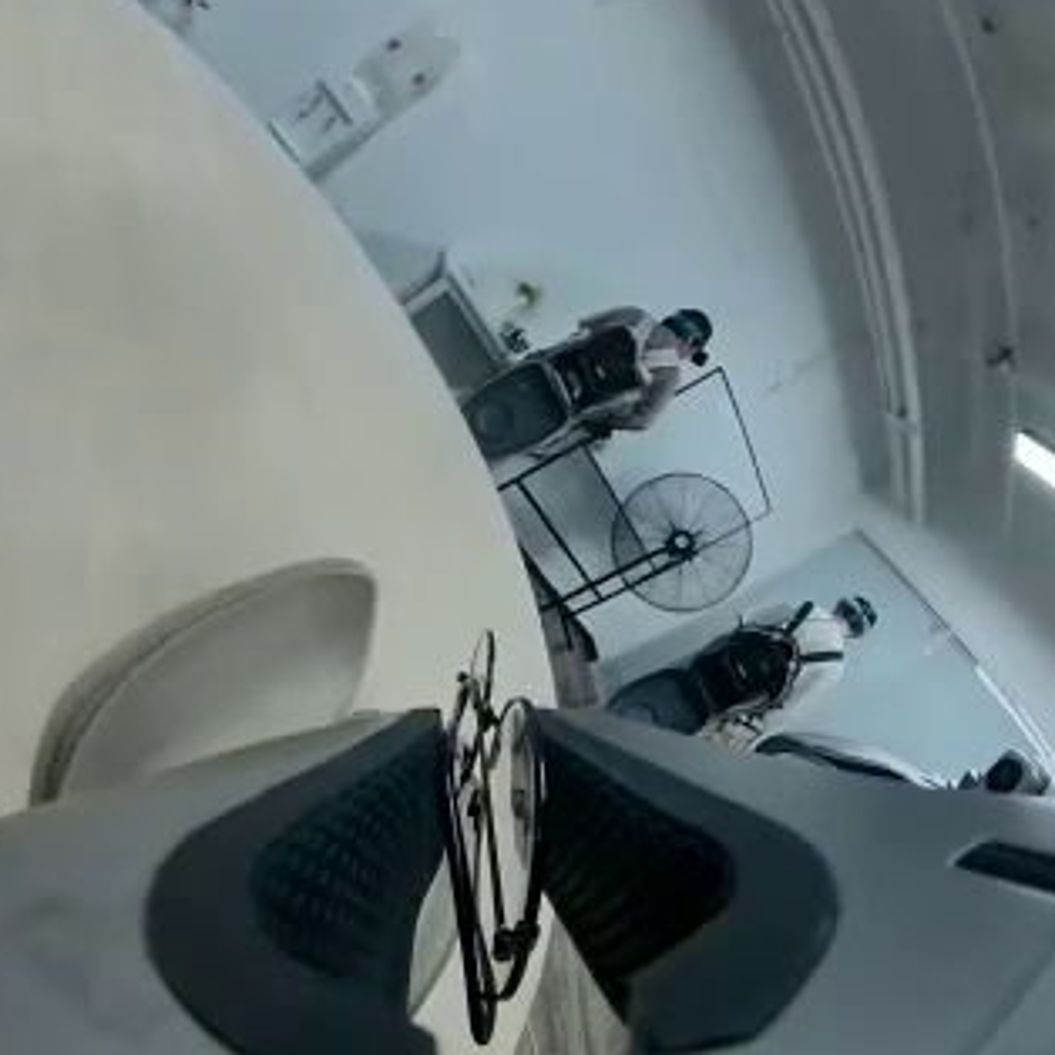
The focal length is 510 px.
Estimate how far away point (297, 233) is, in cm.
53.6
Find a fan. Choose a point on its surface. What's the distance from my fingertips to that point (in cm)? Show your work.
Where the fingertips would meet: at (504, 697), depth ≈ 11.0 cm
Fan: at (680, 542), depth ≈ 278.2 cm
Forward = object depth - fingertip depth = 278.2 - 11.0 = 267.2 cm
Right of the fingertips ≈ 120.8 cm
Down from the fingertips ≈ 39.6 cm
Distance = sqrt(forward^2 + right^2 + down^2) = sqrt(267.2^2 + 120.8^2 + 39.6^2) = 295.9 cm
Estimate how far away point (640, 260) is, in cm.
260.8
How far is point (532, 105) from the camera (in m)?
2.177
